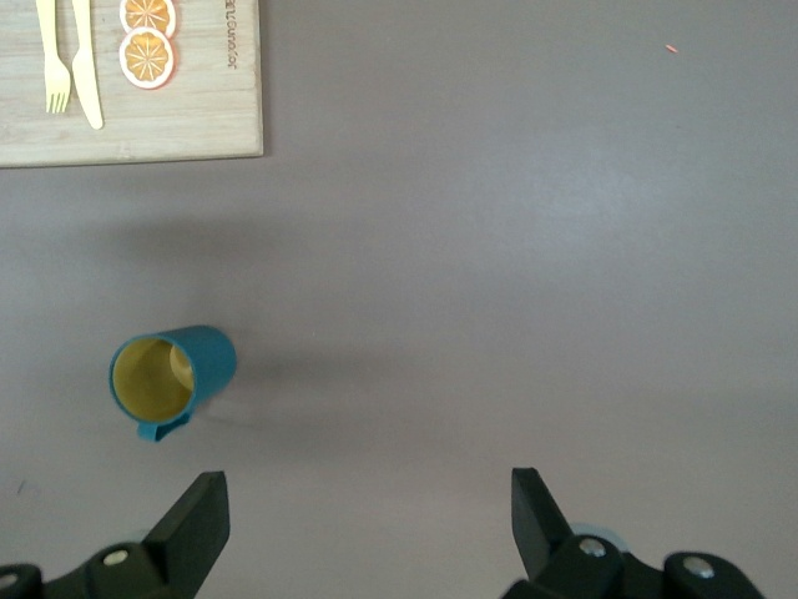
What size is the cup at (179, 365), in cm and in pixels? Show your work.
Actual size ~ 11.5 cm
Edge pixels: (121, 407), (224, 334)
Size in the image = sqrt((224 - 121)**2 + (407 - 334)**2) = 126 px
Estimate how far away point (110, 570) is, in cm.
9.9
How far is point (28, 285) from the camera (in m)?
0.521
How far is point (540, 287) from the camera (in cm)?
48.9
